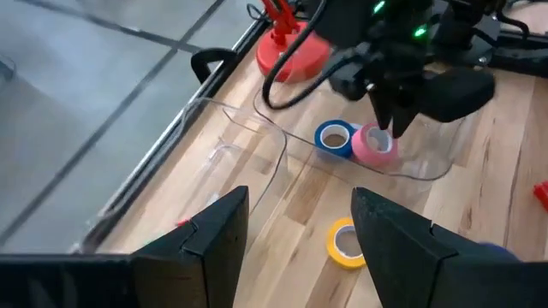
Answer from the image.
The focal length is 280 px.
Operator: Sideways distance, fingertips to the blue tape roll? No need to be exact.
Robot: Right by 83 mm.
